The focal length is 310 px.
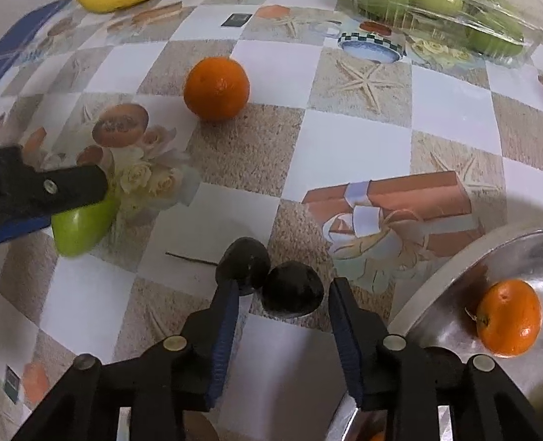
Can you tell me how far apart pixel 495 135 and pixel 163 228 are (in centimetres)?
22.1

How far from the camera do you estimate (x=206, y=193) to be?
0.170 m

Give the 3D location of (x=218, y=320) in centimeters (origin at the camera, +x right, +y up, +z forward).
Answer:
(-1.7, -3.3, 9.5)

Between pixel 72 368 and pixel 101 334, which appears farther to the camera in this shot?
pixel 101 334

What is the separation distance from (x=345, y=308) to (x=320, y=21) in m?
0.227

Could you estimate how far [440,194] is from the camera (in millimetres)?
152

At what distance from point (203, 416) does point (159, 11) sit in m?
0.355

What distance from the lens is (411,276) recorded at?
14.0 centimetres

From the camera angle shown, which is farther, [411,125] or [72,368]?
[411,125]

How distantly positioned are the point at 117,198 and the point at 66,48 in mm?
261

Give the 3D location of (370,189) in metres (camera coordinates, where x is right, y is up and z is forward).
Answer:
(0.053, 0.016, 0.158)

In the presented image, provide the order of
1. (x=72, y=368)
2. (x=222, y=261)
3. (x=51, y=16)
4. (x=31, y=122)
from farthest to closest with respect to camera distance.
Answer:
(x=51, y=16), (x=31, y=122), (x=222, y=261), (x=72, y=368)

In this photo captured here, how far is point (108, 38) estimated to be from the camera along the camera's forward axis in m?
0.250

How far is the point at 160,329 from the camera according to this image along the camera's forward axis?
147 millimetres

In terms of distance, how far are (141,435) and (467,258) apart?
0.127 meters

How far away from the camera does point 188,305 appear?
0.150 meters

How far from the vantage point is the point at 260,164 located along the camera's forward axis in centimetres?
17.2

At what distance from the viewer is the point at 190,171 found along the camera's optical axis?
17.7 centimetres

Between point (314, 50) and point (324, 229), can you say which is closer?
point (324, 229)

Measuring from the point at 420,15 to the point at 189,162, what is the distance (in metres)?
0.210

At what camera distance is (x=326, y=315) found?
0.140 metres

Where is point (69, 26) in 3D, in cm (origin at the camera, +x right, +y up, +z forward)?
(-28.4, 26.4, 29.0)

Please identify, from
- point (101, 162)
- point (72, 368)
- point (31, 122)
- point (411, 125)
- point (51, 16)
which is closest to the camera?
point (72, 368)
